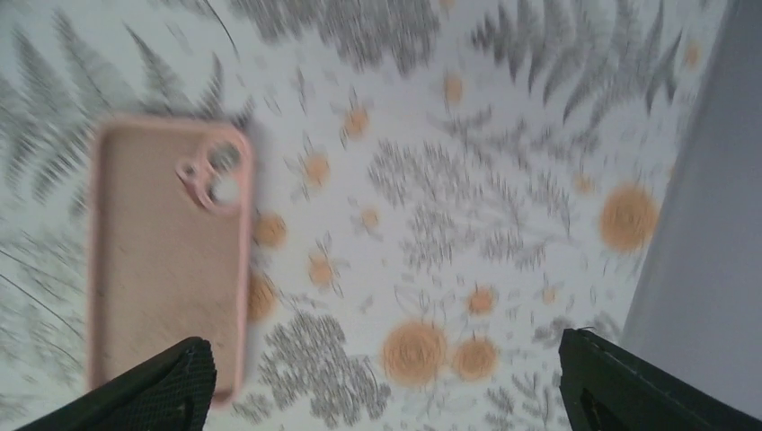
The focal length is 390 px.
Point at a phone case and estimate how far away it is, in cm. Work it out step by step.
Position in the image: (170, 228)
Edge pixels: (89, 256), (248, 265)
Size in pixels = √((248 − 89)² + (265 − 256)²) = 159 px
True size ≈ 7.9 cm
Distance from the camera = focal length × true size ÷ size in pixels = 390 × 7.9 ÷ 159 = 19.4 cm
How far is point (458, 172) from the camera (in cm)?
23.5
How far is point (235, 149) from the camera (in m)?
0.207
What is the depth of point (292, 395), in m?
0.225
